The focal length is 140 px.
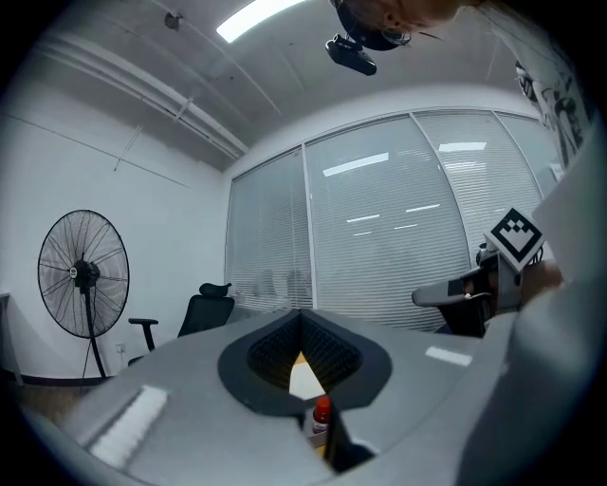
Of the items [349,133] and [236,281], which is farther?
[236,281]

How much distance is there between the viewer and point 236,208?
163.0cm

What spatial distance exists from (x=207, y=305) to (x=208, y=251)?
0.64 m

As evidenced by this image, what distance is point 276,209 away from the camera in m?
1.35

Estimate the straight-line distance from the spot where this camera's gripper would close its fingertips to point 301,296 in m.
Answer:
1.06

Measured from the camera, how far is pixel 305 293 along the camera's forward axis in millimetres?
1078

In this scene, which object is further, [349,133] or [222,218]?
[222,218]

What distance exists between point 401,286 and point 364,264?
285mm

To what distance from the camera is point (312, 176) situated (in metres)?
1.23

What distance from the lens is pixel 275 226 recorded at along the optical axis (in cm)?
131.7

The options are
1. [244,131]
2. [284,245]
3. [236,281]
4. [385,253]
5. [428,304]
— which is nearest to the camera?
[428,304]

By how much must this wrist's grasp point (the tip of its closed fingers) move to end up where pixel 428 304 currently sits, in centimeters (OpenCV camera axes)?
(16.2, 3.1, 3.6)

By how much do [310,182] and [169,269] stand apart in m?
1.60

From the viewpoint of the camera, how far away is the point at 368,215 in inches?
38.03

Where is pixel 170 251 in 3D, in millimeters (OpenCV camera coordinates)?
(-1316, 98, 1145)

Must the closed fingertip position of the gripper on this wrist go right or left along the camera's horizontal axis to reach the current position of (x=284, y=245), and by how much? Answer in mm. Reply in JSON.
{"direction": "left", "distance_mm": 157}

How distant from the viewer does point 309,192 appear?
3.959ft

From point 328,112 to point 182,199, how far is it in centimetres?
193.4

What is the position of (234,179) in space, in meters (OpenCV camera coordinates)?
(-0.910, -0.844, 1.776)

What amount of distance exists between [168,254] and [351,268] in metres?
1.68

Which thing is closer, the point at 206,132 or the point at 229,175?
the point at 206,132

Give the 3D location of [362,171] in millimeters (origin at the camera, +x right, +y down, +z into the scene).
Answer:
(494, -563, 1032)

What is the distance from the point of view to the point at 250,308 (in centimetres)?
129.1

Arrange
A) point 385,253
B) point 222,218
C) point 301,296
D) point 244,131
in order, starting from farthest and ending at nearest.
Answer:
point 244,131 > point 222,218 > point 301,296 > point 385,253

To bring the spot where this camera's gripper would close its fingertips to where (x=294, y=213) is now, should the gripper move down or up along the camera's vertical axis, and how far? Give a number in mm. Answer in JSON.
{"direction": "up", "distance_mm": 304}

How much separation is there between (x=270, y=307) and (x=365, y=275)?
0.84m

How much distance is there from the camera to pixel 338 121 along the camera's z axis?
120.7 centimetres
